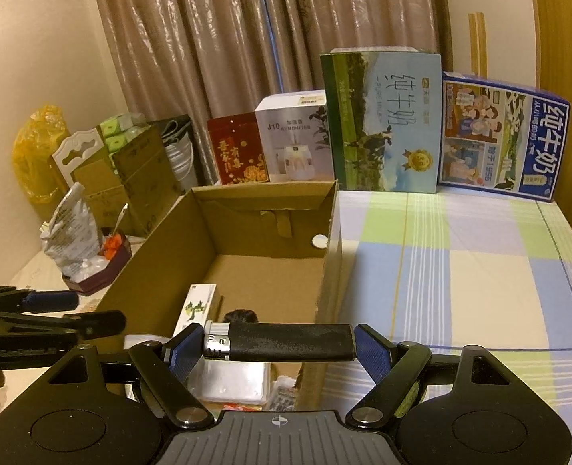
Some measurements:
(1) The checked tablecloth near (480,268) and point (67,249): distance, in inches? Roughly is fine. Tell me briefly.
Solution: The segment joining the checked tablecloth near (480,268) and point (67,249) has a length of 48 in.
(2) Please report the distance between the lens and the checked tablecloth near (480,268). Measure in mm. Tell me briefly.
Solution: Relative to the camera, the checked tablecloth near (480,268) sits at a depth of 371 mm.
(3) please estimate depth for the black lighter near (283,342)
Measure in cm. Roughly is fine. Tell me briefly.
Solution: Looking through the camera, the black lighter near (283,342) is about 13 cm away.
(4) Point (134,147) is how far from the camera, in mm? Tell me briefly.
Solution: The camera is separated from point (134,147) by 1084 mm.
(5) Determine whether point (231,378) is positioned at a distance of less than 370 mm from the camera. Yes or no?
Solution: Yes
